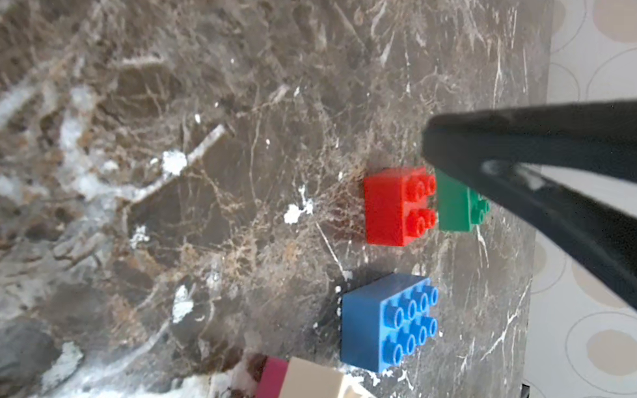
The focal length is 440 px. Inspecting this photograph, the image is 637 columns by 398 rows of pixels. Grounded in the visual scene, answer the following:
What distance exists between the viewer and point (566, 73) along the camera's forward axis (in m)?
0.752

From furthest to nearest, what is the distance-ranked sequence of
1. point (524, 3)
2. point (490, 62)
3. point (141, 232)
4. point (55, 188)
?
point (524, 3) > point (490, 62) > point (141, 232) > point (55, 188)

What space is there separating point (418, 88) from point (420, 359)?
16.6 cm

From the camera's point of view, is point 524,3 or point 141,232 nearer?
point 141,232

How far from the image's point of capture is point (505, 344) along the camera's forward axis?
1.871 feet

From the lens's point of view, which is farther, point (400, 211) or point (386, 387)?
point (386, 387)

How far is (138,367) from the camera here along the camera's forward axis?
0.110m

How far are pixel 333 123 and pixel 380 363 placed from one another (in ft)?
0.337

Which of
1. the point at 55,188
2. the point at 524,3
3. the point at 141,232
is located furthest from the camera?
the point at 524,3

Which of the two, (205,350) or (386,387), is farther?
(386,387)

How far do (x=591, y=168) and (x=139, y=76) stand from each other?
104 mm

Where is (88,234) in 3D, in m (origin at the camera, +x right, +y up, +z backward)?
(-0.056, -0.008, -0.096)

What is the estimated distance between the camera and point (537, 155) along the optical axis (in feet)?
0.367

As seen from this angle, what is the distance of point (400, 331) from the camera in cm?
22.4

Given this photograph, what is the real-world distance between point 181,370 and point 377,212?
5.13 inches

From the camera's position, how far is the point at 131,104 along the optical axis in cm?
10.8

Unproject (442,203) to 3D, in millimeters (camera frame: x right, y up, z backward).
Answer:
(78, -4, -326)

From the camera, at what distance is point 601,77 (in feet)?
2.420

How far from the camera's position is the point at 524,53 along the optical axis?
55.8cm

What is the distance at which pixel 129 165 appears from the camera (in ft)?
0.352

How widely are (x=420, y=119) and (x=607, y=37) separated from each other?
1.891ft

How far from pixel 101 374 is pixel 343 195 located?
136 mm

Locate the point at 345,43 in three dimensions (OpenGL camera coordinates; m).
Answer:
(0.009, 0.063, -0.207)
